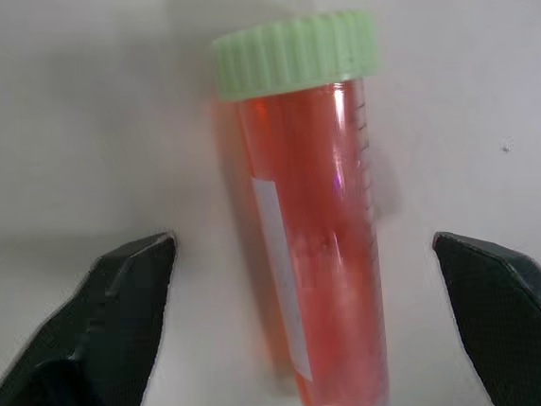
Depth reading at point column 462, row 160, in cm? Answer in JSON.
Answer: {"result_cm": 11}
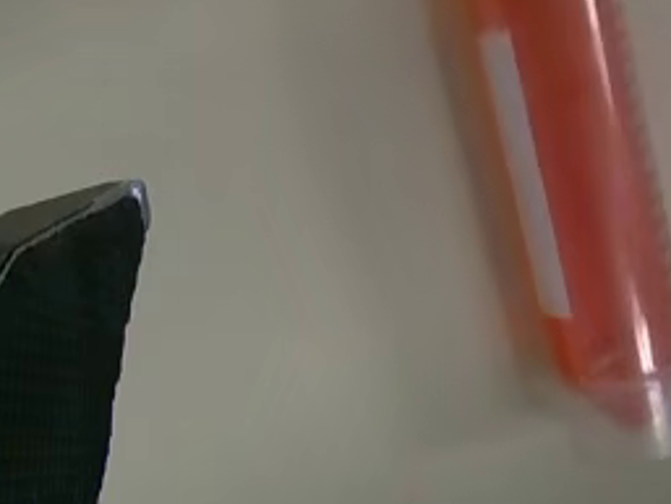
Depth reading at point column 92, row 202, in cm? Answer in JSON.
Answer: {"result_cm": 9}
